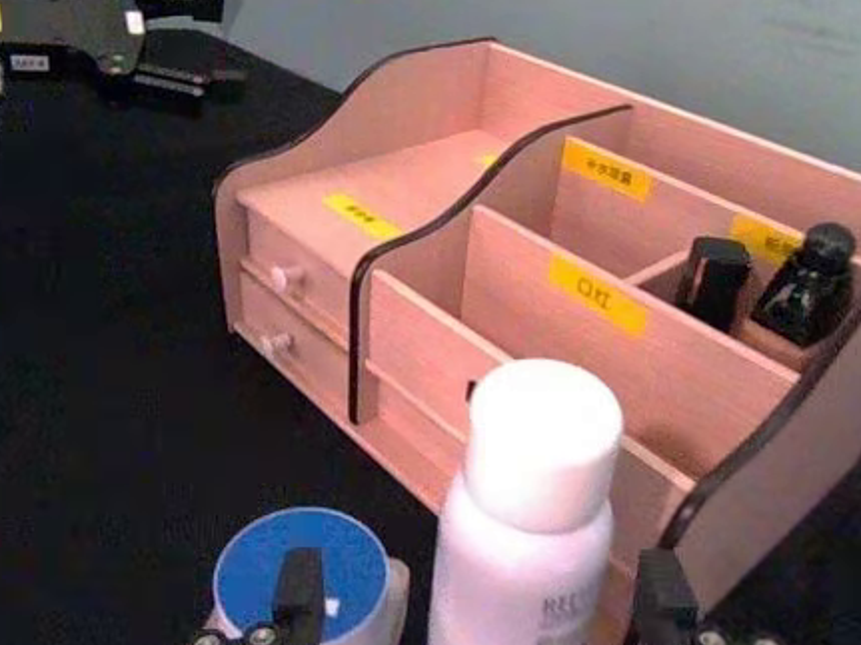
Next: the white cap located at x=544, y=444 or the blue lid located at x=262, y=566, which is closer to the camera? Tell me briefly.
The white cap, by the look of it.
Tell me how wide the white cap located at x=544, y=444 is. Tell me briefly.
My estimate is 0.033 m.
